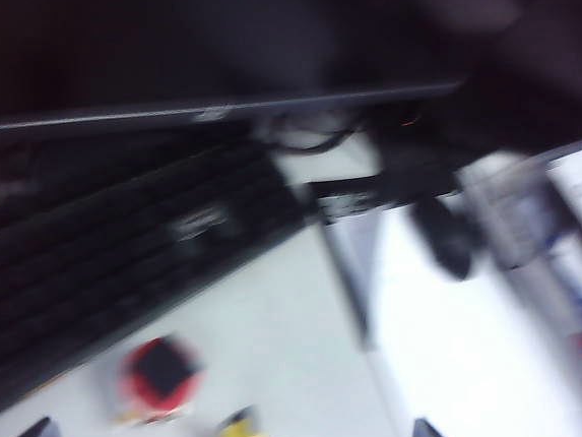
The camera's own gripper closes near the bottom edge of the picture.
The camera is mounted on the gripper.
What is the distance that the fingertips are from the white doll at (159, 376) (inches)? 9.4in
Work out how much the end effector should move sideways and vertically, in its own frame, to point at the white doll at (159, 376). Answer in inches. left 2.9in, down 6.1in
